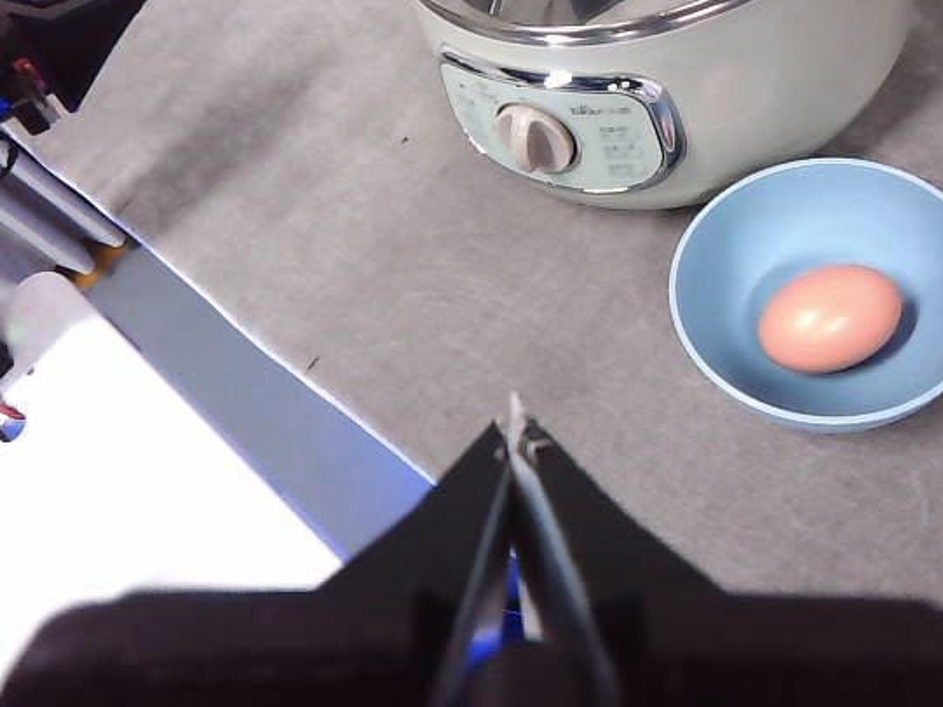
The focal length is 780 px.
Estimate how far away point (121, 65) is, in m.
0.64
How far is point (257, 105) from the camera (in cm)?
56.4
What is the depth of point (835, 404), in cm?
32.6
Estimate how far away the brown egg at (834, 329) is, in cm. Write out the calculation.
Actual size ≈ 4.3 cm
Edges: (811, 271), (849, 366)
Apparent size = √((849 - 811)² + (366 - 271)²) = 102 px
Distance = focal length · actual size / apparent size = 780 · 4.3 / 102 = 32.9 cm
